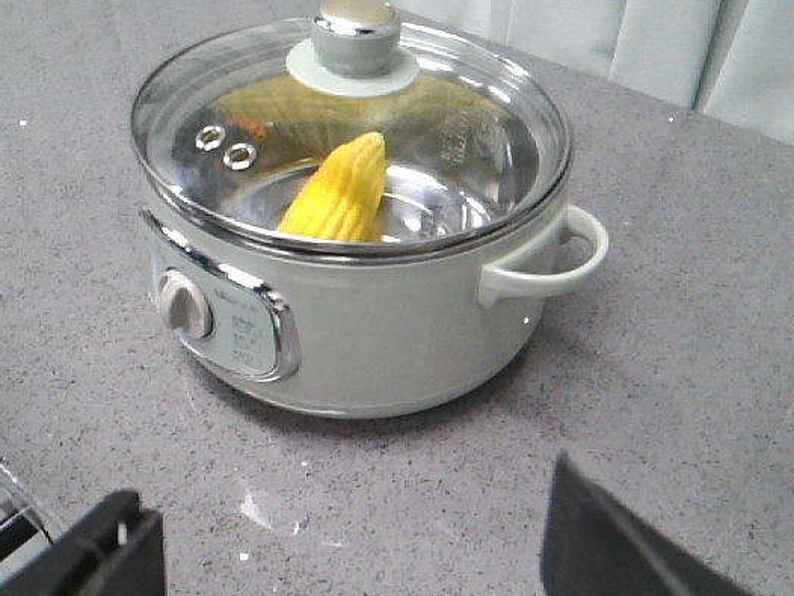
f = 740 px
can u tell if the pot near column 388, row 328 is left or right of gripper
My answer: right.
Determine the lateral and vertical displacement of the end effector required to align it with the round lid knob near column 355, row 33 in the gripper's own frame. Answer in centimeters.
Shift 0.5 centimeters to the right and 8.0 centimeters up.
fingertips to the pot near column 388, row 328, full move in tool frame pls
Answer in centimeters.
The fingertips will meet the pot near column 388, row 328 after a gripper-frame move of 2.1 centimeters to the right, 5.3 centimeters down and 24.1 centimeters forward.
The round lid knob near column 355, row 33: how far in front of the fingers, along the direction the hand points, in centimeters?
29.1 centimeters more.
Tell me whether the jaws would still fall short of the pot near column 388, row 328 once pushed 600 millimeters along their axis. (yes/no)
no
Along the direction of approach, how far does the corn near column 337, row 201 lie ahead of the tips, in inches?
That'd be 13.3 inches.
